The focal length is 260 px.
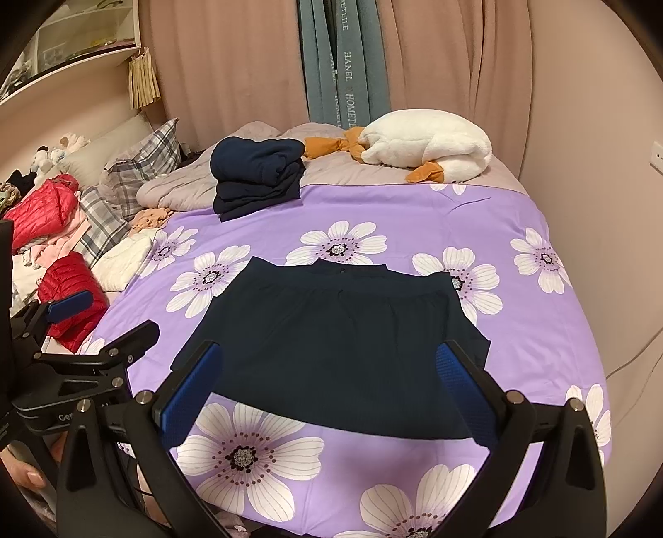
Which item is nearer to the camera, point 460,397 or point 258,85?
point 460,397

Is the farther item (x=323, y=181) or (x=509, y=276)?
(x=323, y=181)

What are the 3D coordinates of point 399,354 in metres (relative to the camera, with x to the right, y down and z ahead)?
(0.110, 0.139, 0.395)

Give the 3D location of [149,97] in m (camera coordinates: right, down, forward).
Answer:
(-1.130, -1.067, 0.982)

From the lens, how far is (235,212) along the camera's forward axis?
0.779m

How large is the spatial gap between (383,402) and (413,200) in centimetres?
58.8

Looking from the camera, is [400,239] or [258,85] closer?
[400,239]

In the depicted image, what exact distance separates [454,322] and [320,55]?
1.339 metres

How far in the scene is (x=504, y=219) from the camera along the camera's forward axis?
2.040 ft

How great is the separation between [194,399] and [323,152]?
3.442 ft

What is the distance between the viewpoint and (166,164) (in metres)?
1.098

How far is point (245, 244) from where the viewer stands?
0.682 metres

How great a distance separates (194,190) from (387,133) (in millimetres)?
764

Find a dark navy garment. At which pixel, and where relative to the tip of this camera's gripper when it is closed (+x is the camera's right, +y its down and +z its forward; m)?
(336, 331), offset (0.005, 0.073, 0.317)

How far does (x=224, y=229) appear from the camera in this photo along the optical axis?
0.748 m

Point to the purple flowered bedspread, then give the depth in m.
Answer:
[414, 215], 0.703 m

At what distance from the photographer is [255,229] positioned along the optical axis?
0.728 metres

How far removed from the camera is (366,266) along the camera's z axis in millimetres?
554

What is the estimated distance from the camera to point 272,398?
1.168 ft
